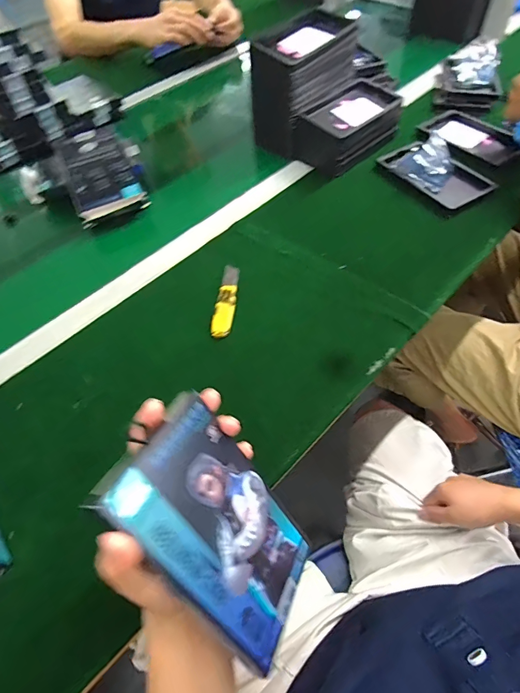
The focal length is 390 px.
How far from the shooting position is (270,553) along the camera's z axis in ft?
0.92

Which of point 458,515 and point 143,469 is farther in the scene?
point 458,515

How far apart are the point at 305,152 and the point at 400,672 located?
2.093ft

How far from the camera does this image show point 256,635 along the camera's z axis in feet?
0.82

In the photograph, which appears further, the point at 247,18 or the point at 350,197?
the point at 247,18

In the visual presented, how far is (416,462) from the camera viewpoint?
0.62m

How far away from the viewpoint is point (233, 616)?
0.24m

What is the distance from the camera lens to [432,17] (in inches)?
34.50

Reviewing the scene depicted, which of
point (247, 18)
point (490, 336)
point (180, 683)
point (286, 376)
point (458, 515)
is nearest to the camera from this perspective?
point (180, 683)

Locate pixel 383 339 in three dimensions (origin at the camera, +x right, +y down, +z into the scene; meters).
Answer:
(0.140, -0.008, 0.439)

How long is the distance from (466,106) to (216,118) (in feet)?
3.27

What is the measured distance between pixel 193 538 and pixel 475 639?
0.20 m

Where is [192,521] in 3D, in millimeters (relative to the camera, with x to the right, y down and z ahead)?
(-42, 108, 239)

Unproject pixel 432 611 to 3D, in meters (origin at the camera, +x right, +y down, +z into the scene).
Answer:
(0.141, 0.217, 0.319)

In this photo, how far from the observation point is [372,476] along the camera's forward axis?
61.6cm

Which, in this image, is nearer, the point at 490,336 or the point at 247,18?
the point at 490,336

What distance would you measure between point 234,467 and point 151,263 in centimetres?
37.5

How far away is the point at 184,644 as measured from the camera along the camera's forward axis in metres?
0.27

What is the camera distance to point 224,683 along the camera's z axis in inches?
10.83

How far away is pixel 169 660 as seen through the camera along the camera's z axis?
26.2 cm

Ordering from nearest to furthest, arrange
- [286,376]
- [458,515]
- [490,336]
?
[286,376]
[458,515]
[490,336]

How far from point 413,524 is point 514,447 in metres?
0.33

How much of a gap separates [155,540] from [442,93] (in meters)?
0.83
